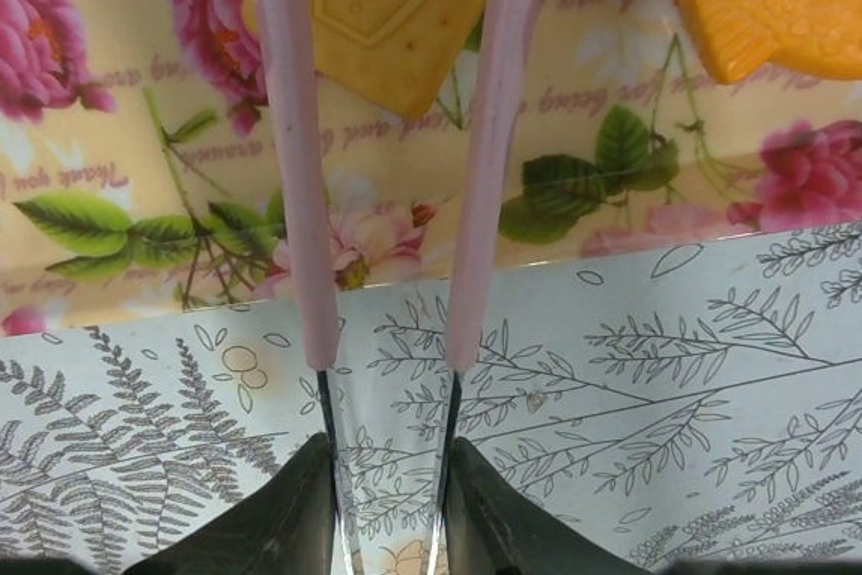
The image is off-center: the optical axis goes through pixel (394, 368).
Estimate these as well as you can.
Estimate where the orange block sweet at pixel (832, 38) is relative to the camera in 3D, returning x, y, z in centimetres with axes x right, y down, z forward. [6.6, -5.0, 9.7]
